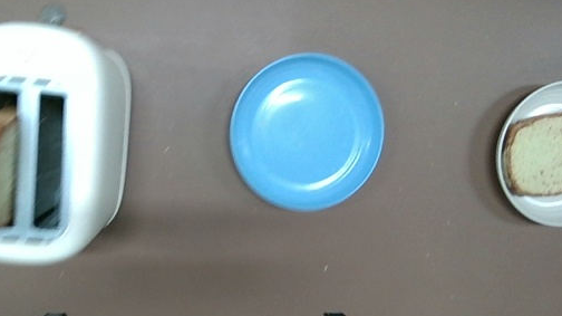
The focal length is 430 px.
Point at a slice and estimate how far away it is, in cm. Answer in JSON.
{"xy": [541, 143], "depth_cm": 57.0}
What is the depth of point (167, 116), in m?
0.555
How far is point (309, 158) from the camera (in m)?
0.564
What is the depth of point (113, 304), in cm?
57.2
